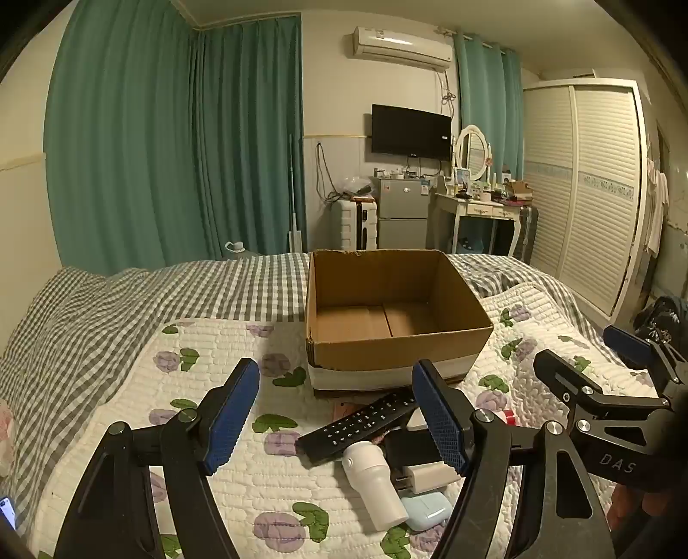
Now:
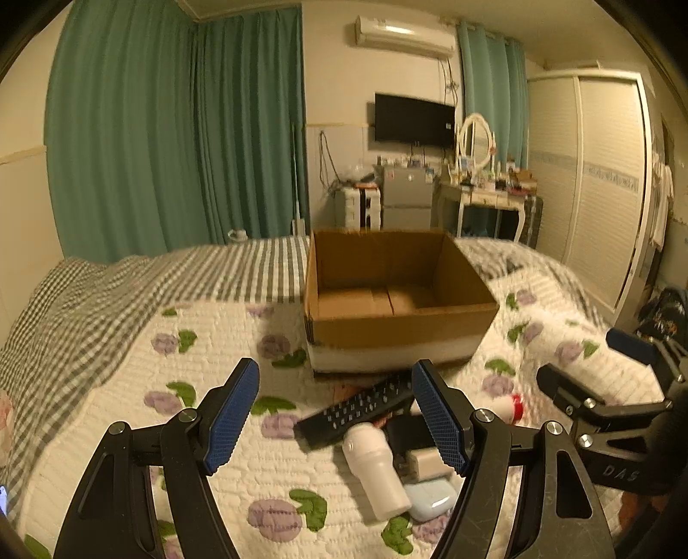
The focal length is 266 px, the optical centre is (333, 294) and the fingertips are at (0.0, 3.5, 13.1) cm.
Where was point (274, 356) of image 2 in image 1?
[275, 375]
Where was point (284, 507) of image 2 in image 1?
[288, 520]
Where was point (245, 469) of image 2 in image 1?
[250, 485]
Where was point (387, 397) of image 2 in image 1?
[385, 415]
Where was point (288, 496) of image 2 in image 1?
[292, 510]
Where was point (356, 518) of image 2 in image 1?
[357, 530]
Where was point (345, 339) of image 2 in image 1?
[344, 361]
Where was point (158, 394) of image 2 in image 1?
[162, 412]
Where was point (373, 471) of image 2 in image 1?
[371, 485]
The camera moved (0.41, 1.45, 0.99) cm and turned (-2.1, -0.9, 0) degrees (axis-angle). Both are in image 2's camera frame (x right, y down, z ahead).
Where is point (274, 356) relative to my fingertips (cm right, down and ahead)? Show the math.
Match in image 1: (275, 375)
Lens distortion: small
Corrected for the turn = (275, 375) rotated by (2.1, 0.9, 0) degrees = (280, 364)
Disparity in y = 364 - 356 = 8 px, too small to triangulate
Depth ~ 34.0 cm
Right of the camera ~ -7.9 cm
Down from the camera ~ 8.2 cm
From the fingertips = (right, down, depth) - fingertips = (-7.9, 8.2, 34.0) - (0.0, 3.5, 13.1) = (-7.9, 4.7, 20.9) cm
Between the fingers? no
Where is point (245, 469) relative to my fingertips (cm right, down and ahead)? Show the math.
Match in image 1: (250, 485)
Lens distortion: too large to triangulate
Depth ~ 20.3 cm
Right of the camera ~ -8.4 cm
Down from the camera ~ 16.8 cm
From the fingertips = (right, down, depth) - fingertips = (-8.4, 16.8, 20.3) - (0.0, 3.5, 13.1) = (-8.4, 13.3, 7.2) cm
Between the fingers? no
